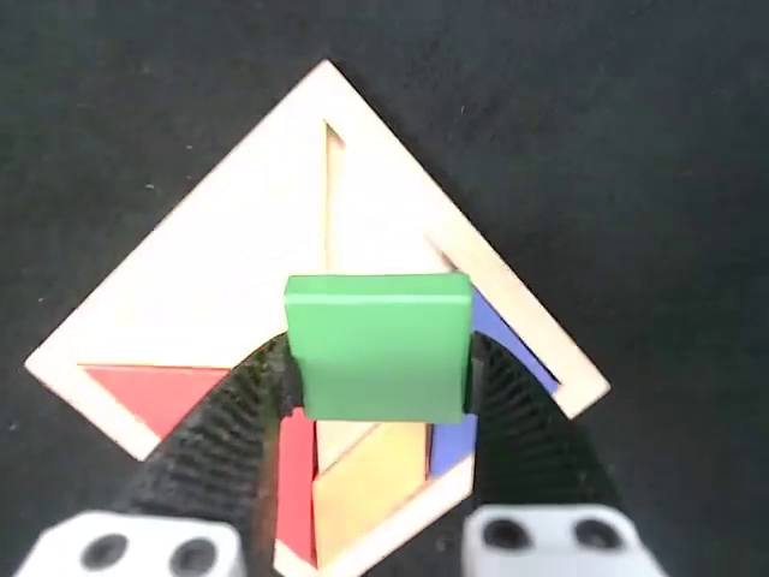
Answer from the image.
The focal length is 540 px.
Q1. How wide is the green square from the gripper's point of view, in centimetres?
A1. roughly 3.9cm

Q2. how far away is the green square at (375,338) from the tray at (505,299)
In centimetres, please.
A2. roughly 5.9cm

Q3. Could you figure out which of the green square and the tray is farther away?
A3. the tray

